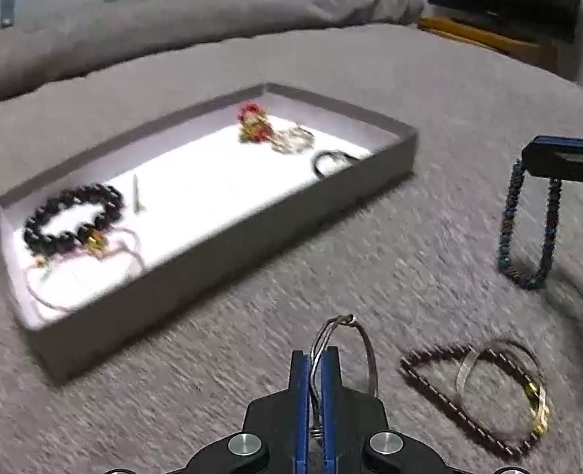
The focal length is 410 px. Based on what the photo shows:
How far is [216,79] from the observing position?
555 millimetres

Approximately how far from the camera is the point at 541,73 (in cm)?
62.3

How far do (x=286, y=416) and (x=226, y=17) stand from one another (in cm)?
84.8

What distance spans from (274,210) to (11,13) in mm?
2216

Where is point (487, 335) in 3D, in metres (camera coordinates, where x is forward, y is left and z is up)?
(0.178, -0.094, -0.047)

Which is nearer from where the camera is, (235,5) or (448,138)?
(448,138)

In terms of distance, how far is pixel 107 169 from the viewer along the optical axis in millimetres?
329

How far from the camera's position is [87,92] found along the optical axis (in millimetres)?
573

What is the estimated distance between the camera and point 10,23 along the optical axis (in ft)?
5.003

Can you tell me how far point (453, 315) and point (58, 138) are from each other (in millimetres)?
461

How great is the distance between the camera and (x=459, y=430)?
0.474ft

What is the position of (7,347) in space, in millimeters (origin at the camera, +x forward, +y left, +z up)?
(189, 165, -60)

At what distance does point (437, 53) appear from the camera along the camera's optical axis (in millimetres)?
688

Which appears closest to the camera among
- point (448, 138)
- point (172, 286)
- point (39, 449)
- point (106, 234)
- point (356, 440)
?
point (356, 440)

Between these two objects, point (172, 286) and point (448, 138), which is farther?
point (448, 138)

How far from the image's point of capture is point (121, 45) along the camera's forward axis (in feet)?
2.244

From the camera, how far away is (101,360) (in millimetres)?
180

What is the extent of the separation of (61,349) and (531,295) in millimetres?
243

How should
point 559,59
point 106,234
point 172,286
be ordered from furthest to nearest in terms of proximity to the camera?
point 559,59 → point 106,234 → point 172,286

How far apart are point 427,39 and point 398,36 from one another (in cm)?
6.6

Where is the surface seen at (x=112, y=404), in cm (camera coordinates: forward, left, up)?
(16.0, 8.1, -7.3)

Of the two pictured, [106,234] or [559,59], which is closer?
[106,234]

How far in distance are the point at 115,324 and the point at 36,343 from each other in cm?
4.1
